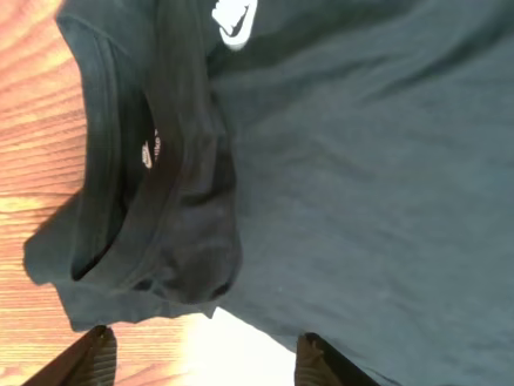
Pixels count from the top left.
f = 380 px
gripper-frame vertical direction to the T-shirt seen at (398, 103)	up
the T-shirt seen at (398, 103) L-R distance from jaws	11.3 cm to the right
